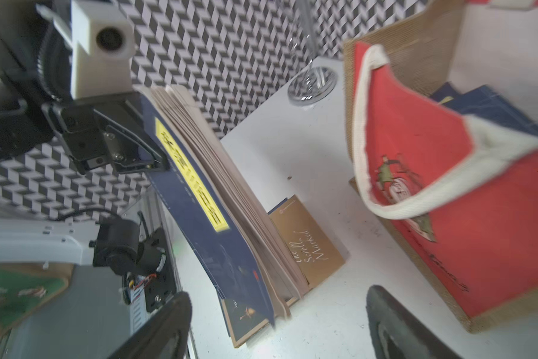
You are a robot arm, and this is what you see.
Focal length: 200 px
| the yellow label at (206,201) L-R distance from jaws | left by 45 mm |
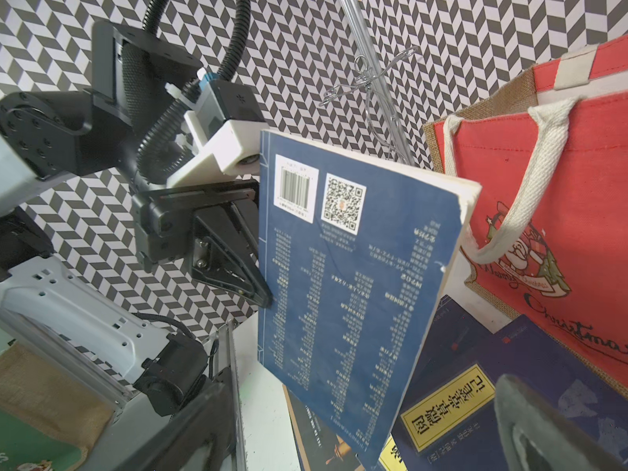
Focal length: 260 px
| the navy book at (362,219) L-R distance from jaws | right by 10 mm |
